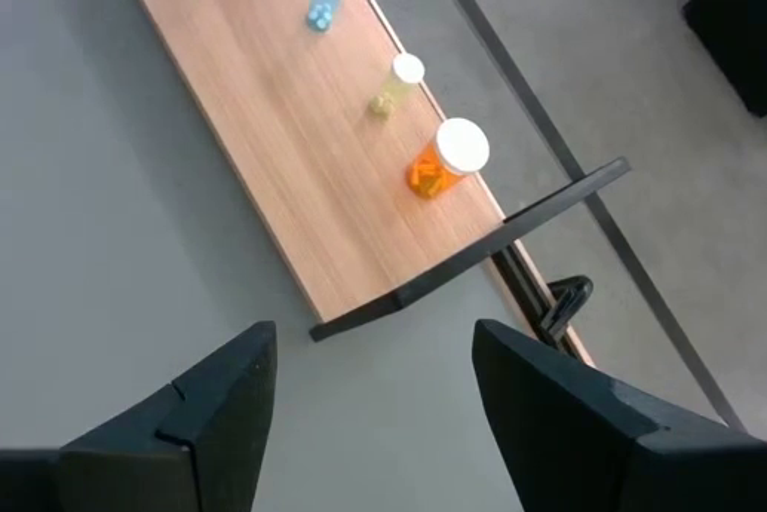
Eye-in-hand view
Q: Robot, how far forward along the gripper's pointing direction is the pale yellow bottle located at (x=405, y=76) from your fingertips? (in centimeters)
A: 30.6 cm
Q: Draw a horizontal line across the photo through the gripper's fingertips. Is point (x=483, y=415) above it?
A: no
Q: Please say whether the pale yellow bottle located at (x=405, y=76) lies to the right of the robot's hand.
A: yes
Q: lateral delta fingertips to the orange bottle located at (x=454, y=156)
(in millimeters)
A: right 76 mm
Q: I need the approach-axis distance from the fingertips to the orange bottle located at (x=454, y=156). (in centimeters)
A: 27.2 cm
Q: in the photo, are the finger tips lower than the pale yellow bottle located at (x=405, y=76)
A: yes
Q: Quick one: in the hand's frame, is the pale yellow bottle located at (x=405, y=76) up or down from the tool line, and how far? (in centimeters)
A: up 6.1 cm
